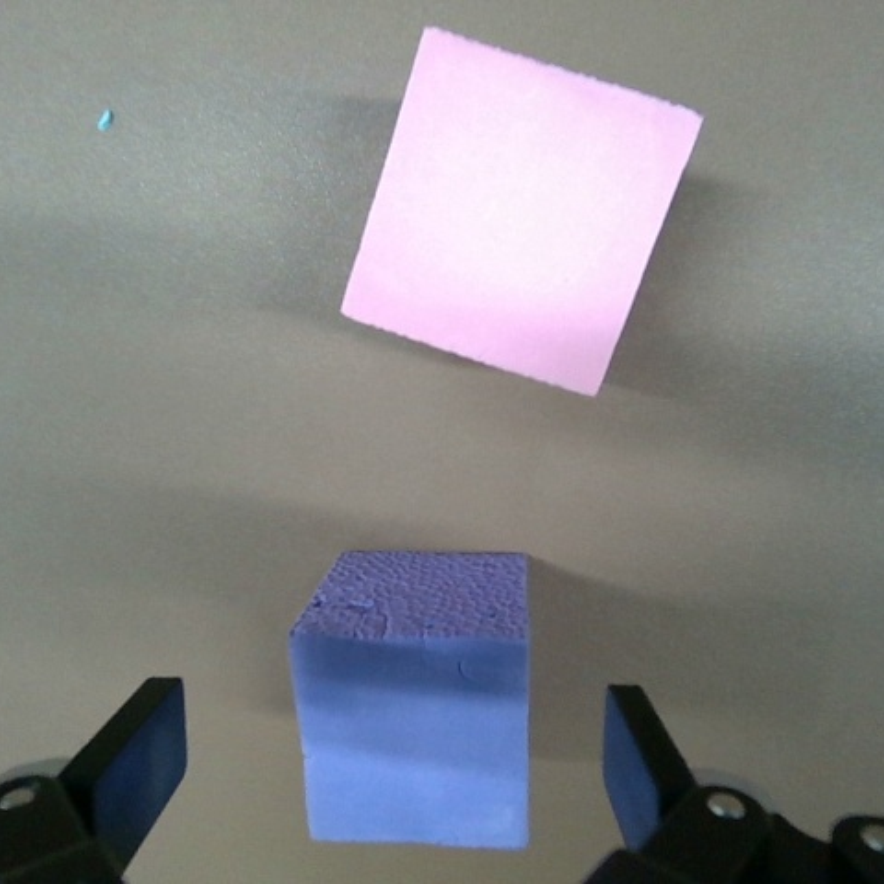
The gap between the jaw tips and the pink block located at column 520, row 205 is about 118 mm.
